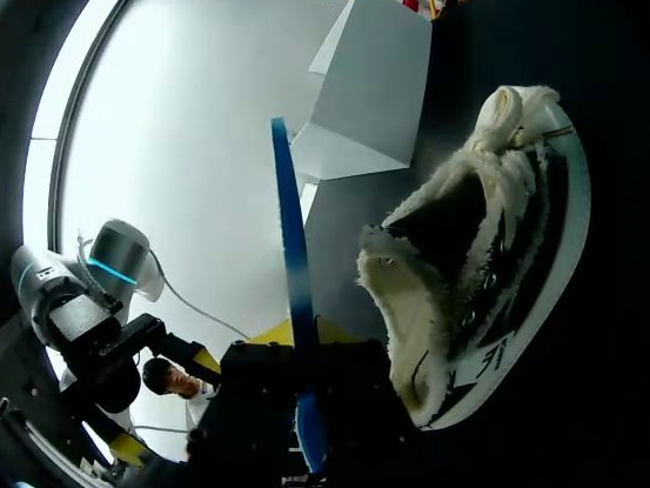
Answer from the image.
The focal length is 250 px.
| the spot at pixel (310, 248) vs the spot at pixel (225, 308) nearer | The spot at pixel (310, 248). |
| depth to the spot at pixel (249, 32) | 109.1 centimeters. |
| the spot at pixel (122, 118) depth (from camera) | 103.2 centimeters. |
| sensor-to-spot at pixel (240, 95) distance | 122.7 centimeters. |
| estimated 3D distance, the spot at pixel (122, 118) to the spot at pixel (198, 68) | 59.5 centimeters. |
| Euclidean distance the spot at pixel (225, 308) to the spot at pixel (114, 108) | 161.3 centimeters. |
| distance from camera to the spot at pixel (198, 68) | 109.1 centimeters. |
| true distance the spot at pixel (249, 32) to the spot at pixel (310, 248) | 150.3 centimeters. |
